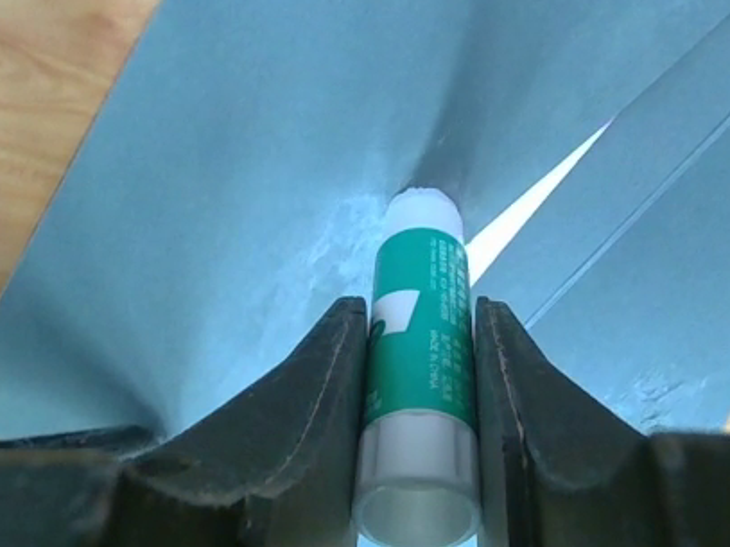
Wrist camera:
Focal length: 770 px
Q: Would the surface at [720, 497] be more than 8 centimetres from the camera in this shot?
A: No.
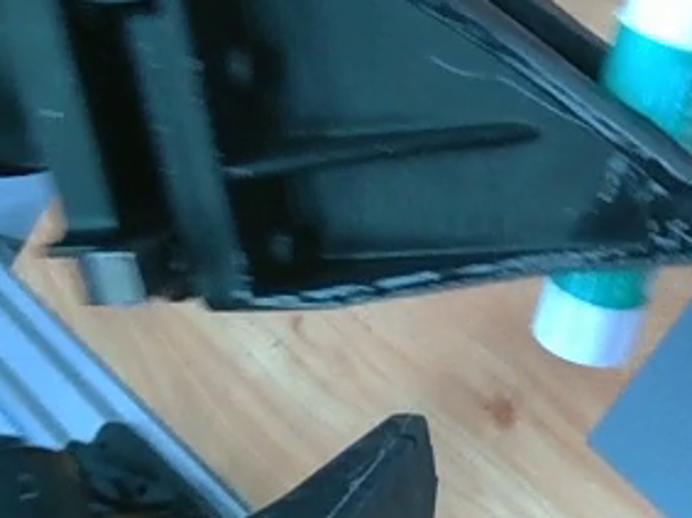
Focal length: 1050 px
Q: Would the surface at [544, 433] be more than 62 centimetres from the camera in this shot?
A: No.
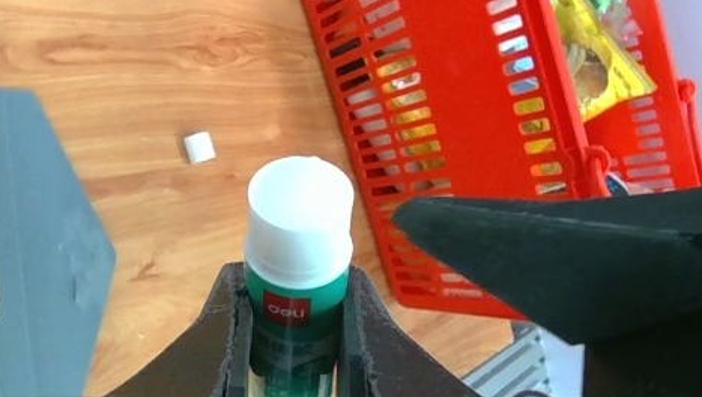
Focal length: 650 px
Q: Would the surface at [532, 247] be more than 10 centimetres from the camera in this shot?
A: Yes.
